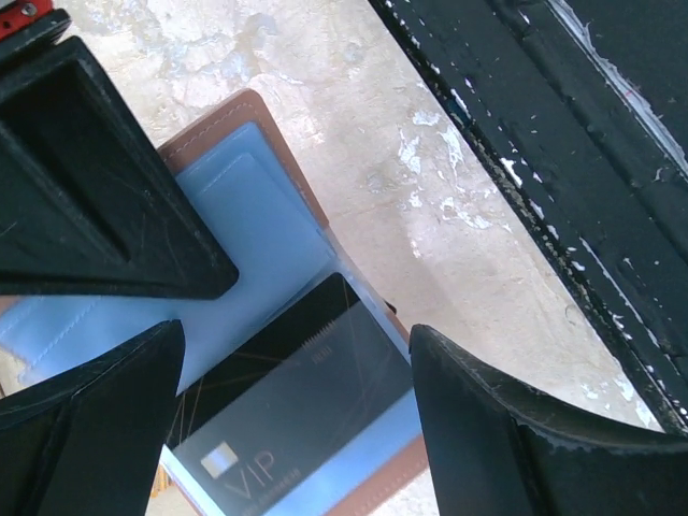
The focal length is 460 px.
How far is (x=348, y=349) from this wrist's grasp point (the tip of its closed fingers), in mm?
26

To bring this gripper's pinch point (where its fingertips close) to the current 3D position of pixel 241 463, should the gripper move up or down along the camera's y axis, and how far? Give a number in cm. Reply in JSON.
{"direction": "down", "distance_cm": 4.6}

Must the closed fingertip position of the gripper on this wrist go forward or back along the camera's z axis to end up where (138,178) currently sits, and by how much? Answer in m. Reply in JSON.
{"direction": "back", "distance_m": 0.027}

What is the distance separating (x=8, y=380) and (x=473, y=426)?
40.2 cm

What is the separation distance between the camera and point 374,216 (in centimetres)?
26.7

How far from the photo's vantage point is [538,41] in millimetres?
235

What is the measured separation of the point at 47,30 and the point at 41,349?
86mm

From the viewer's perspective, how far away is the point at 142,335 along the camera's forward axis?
0.406 feet

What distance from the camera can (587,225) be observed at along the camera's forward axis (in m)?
0.232

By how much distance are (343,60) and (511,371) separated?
0.198m

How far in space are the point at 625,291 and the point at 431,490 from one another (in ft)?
0.484

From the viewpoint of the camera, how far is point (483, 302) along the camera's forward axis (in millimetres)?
251

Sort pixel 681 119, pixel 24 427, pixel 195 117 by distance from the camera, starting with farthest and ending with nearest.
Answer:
pixel 195 117 → pixel 681 119 → pixel 24 427

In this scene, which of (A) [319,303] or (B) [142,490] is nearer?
(B) [142,490]

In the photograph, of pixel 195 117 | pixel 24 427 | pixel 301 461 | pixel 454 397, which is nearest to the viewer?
pixel 24 427

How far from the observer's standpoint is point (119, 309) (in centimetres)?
13.5

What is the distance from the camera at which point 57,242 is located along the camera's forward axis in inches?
4.42

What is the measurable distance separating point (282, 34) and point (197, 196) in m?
0.182

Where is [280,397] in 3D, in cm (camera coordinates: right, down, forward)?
(-2.3, 4.9, 16.1)

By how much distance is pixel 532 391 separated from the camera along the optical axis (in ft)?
0.309

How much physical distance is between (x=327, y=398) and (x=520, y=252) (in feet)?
0.454

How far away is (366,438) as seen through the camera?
0.165 meters

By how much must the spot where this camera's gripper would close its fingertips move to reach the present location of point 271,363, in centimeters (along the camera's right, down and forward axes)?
(-1.0, 1.1, 1.3)

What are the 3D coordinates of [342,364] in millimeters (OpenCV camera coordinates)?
(-1, 38, 165)

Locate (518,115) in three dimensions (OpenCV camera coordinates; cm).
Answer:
(8.9, -7.3, 24.0)

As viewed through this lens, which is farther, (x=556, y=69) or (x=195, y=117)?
(x=195, y=117)

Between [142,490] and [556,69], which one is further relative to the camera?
[556,69]
